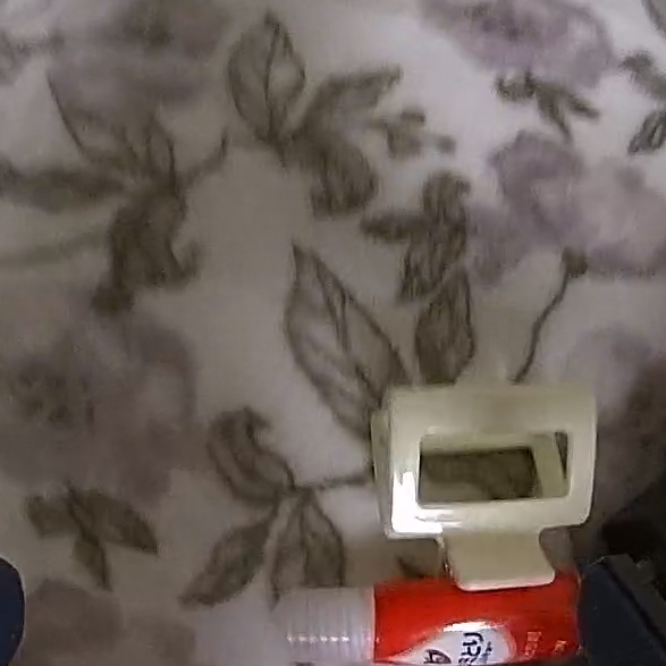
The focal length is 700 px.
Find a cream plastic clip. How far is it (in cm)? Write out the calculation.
Position in the image: (522, 426)
Opposite edges: (483, 387), (483, 589)
Apparent size = 589 − 387 = 202 px
Physical size ≈ 4.5 cm
Depth = focal length × physical size / apparent size = 700 × 4.5 / 202 = 15.6 cm
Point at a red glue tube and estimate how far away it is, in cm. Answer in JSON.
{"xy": [433, 620], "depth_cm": 14.9}
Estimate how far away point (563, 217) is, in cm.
19.9
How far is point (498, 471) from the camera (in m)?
0.179
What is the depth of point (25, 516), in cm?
17.5
